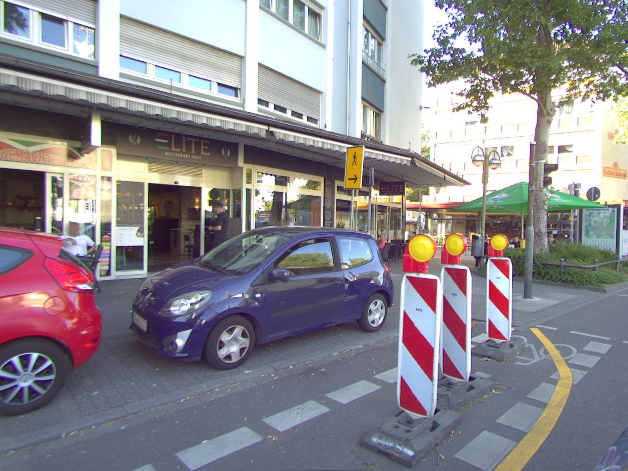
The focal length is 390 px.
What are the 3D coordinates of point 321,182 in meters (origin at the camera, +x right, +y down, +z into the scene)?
(0.26, -1.74, 13.38)

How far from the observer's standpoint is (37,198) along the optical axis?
12610 mm

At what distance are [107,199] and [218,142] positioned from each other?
3.00 m

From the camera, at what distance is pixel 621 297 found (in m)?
8.53

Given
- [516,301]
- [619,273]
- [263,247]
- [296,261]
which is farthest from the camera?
[619,273]

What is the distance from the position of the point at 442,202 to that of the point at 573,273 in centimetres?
2225

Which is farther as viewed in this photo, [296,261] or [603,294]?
[603,294]

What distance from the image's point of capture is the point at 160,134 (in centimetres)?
930

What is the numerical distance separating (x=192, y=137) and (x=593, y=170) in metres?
30.1

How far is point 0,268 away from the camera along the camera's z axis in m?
3.09

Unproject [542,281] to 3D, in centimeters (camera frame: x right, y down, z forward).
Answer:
(628, 123, 1052)

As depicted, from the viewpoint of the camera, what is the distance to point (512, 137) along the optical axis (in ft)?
102

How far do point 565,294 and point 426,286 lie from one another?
3056 mm

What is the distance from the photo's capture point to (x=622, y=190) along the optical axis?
29.1 m

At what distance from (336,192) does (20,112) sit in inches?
364

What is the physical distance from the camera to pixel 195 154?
32.2 feet

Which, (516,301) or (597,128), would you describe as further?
(597,128)

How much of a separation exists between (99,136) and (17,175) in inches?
239

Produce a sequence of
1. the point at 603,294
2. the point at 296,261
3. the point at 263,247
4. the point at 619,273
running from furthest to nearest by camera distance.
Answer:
the point at 619,273, the point at 603,294, the point at 296,261, the point at 263,247

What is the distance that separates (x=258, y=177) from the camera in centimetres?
1160

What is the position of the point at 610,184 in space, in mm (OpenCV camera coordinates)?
(22246, -3661, 28375)

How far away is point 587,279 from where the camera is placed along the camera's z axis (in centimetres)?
986

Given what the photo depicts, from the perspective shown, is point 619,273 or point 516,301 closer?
point 516,301
